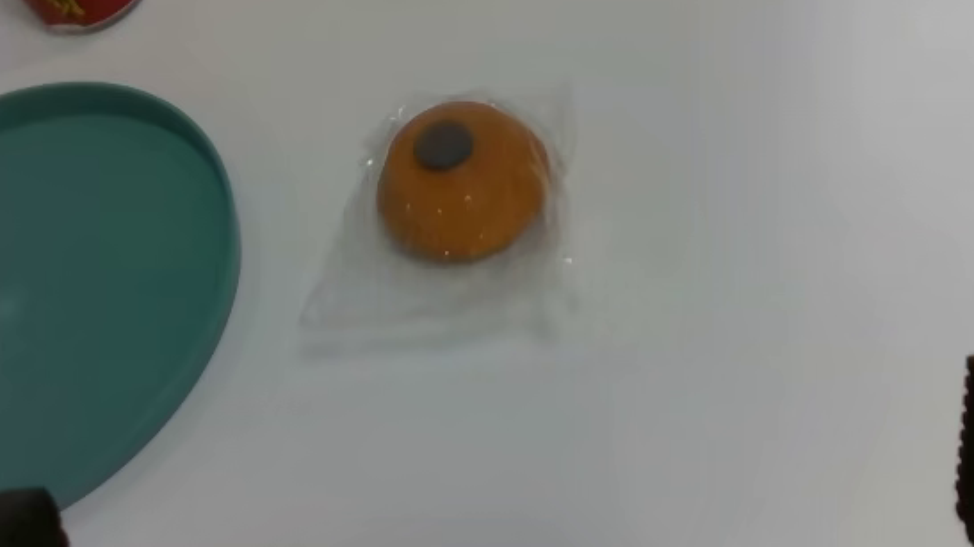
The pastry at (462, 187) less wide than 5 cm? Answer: nope
